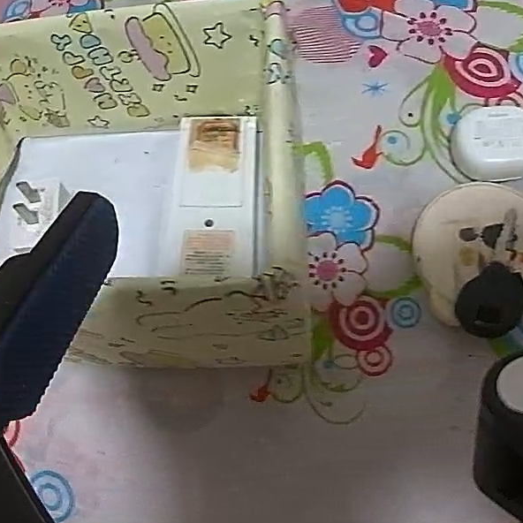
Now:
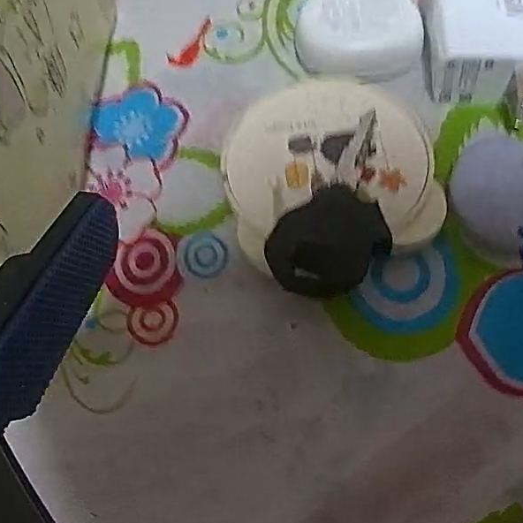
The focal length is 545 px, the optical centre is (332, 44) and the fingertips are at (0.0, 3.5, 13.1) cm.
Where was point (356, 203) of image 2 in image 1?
[508, 275]
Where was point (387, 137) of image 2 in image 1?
out of view
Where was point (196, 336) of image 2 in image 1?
[405, 367]
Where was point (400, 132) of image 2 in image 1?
out of view
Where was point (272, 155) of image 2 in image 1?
[449, 243]
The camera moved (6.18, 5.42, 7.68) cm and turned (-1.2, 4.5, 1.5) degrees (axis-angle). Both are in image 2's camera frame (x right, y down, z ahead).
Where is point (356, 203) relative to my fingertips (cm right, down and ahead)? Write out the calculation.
Same point in image 1: (508, 275)
Lens distortion: too large to triangulate
Depth ≈ 16.6 cm
Right of the camera ≈ 0.8 cm
Down from the camera ≈ 5.0 cm
From the fingertips = (right, down, depth) - fingertips = (0.8, 5.0, 16.6) - (0.0, 3.5, 13.1) = (0.8, 1.5, 3.5) cm
Between the fingers? no
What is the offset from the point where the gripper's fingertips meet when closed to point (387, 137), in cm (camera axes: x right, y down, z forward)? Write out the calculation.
Same point in image 1: out of view, so can't triangulate
Depth ≈ 19.1 cm
Right of the camera = (x - centre x) × depth / focal length = (387 - 332) × 19.1 / 545 = 1.9 cm
Down from the camera = (y - centre y) × depth / focal length = (137 - 44) × 19.1 / 545 = 3.3 cm
From the fingertips = (right, down, depth) - fingertips = (1.9, 3.3, 19.1) - (0.0, 3.5, 13.1) = (1.9, -0.2, 6.0) cm
Between the fingers? no
